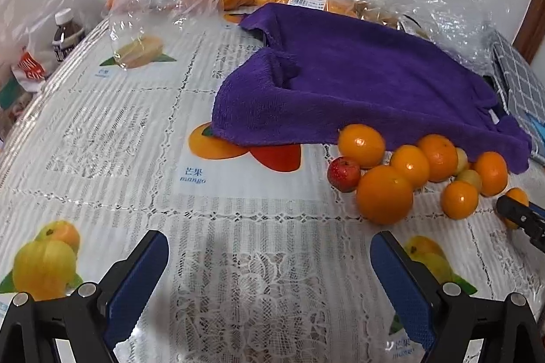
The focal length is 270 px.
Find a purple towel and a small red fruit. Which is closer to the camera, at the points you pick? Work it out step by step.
Purple towel: at (326, 72), depth ≈ 27.0 cm
Small red fruit: at (343, 170), depth ≈ 17.4 cm
Comparison: 17.4 < 27.0
Answer: small red fruit
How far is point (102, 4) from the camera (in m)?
0.423
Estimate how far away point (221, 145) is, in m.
0.191
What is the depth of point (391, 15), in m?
0.357
